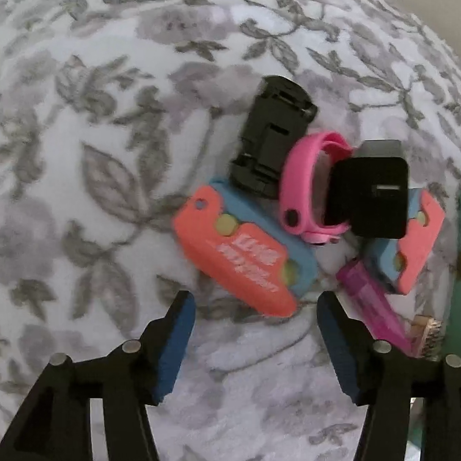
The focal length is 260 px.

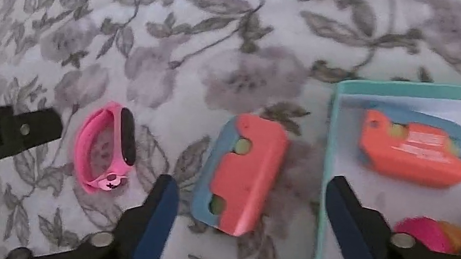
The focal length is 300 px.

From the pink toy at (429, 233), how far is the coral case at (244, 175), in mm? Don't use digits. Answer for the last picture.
One hundred four millimetres
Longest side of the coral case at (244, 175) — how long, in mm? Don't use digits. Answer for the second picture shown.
Seventy-one millimetres
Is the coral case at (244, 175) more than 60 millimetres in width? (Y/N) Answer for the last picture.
N
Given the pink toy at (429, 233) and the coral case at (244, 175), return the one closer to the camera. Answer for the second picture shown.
The pink toy
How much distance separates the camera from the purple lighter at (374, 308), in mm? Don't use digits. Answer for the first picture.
One hundred three millimetres
